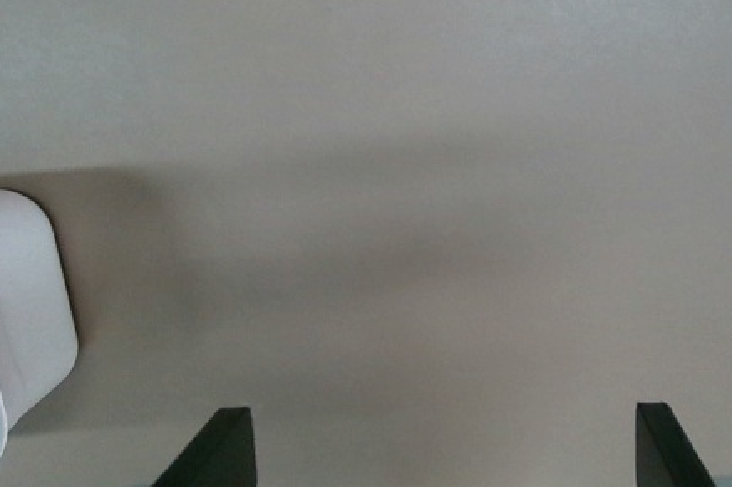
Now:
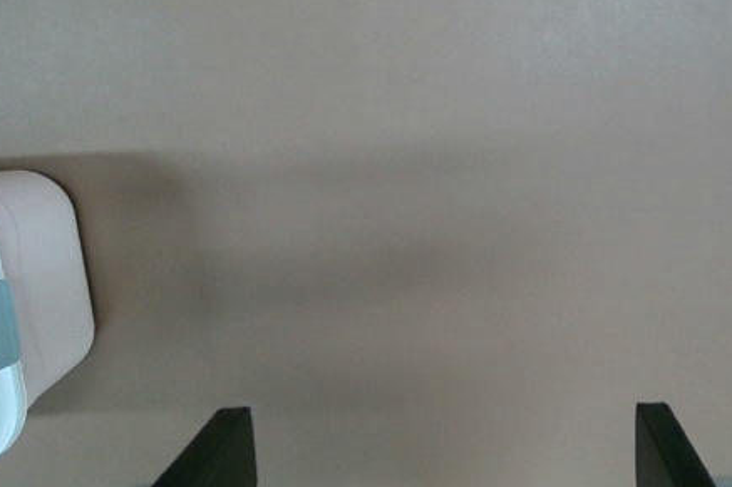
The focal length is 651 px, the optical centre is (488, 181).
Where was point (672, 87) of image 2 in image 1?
[648, 84]
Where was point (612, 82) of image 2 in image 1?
[587, 81]
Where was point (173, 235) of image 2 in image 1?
[152, 248]
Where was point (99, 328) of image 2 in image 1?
[83, 344]
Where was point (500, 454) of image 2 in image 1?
[488, 456]
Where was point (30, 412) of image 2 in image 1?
[12, 433]
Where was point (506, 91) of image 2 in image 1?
[481, 93]
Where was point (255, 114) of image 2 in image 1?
[230, 125]
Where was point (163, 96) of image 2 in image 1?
[136, 109]
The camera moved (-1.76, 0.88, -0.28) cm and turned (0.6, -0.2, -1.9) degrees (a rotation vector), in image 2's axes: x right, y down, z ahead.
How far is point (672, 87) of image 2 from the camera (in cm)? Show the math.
Match in image 1: (648, 84)
Lens distortion: small
With the camera's turn undone = (648, 84) rotated by (-0.6, 0.2, 1.9) degrees = (653, 96)
Disparity in x = 653 − 672 = -19 px
Pixels from centre = 653 − 488 = 165 px
Depth = (focal length × move right − pixels from centre × move ahead) / disparity = (651 × (-1.76) − 165 × (-0.28)) / (-19) = (-1145.76 − (-46.2)) / (-19) = -1099.56 / (-19) = 57.9 cm
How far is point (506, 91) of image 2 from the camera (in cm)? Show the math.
Match in image 1: (481, 93)
Lens distortion: small
With the camera's turn undone = (481, 93) rotated by (-0.6, 0.2, 1.9) degrees = (486, 100)
Disparity in x = 486 − 506 = -20 px
Pixels from centre = 486 − 488 = -2 px
Depth = (focal length × move right − pixels from centre × move ahead) / disparity = (651 × (-1.76) − (-2) × (-0.28)) / (-20) = (-1145.76 − 0.56) / (-20) = -1146.32 / (-20) = 57.3 cm
